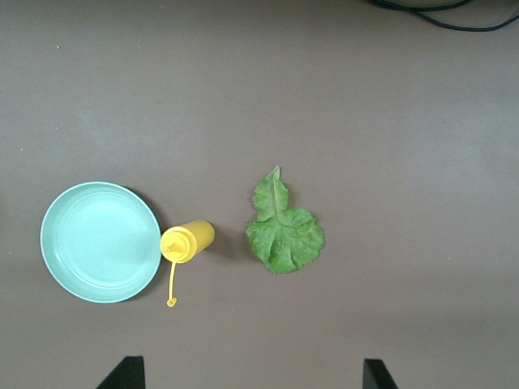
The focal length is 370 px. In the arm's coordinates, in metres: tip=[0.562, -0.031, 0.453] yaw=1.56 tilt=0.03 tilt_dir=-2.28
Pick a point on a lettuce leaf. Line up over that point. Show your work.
Lettuce leaf: pixel (286, 239)
Going straight down, the gripper lands at: (280, 243)
Offset right in the image ≈ 0.011 m
Offset up in the image ≈ 0.006 m
Image right, in the arm's axes = (cos(yaw), sin(yaw)) = (cos(1.56), sin(1.56)) = (0.011, 1.000)
Image up, in the arm's axes = (-sin(yaw), cos(yaw)) = (-1.000, 0.011)
Move = offset right × image right + offset up × image up = 0.011 × (0.011, 1.000) + 0.006 × (-1.000, 0.011) = (-0.006, 0.011) m
Target = tip + move = (0.562, -0.031) + (-0.006, 0.011) = (0.556, -0.020) m
Distance to move = √((-0.006)² + 0.011²) = 0.013 m
Already lined up (within 0.02 m)? 0.013 < 0.02, so yes
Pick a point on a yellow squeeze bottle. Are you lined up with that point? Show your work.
Yellow squeeze bottle: pixel (182, 242)
Going straight down, the gripper lands at: (280, 243)
Offset right in the image ≈ -0.119 m
Offset up in the image ≈ 0.020 m
Image right, in the arm's axes = (cos(yaw), sin(yaw)) = (cos(1.56), sin(1.56)) = (0.011, 1.000)
Image up, in the arm's axes = (-sin(yaw), cos(yaw)) = (-1.000, 0.011)
Move = offset right × image right + offset up × image up = -0.119 × (0.011, 1.000) + 0.020 × (-1.000, 0.011) = (-0.021, -0.119) m
Target = tip + move = (0.562, -0.031) + (-0.021, -0.119) = (0.541, -0.150) m
Distance to move = √((-0.021)² + (-0.119)²) = 0.121 m
Lined up (within 0.02 m)? 0.121 ≥ 0.02, so no
